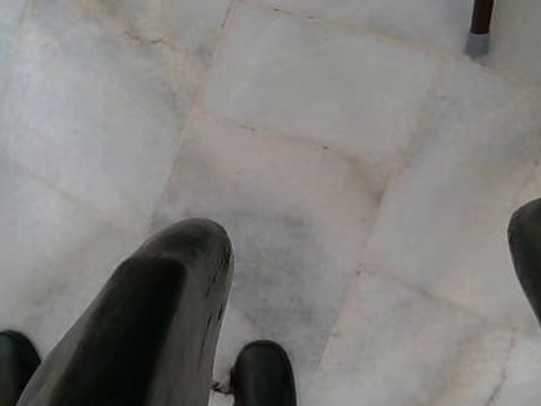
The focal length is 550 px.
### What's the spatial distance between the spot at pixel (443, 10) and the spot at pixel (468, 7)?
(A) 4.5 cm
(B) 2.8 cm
B

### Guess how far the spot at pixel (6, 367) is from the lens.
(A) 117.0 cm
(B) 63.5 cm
B

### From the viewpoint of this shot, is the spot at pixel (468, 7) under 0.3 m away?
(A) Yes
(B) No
B

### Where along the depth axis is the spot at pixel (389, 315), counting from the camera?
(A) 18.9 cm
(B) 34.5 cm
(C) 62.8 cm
C

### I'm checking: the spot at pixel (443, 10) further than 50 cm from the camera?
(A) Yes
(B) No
A

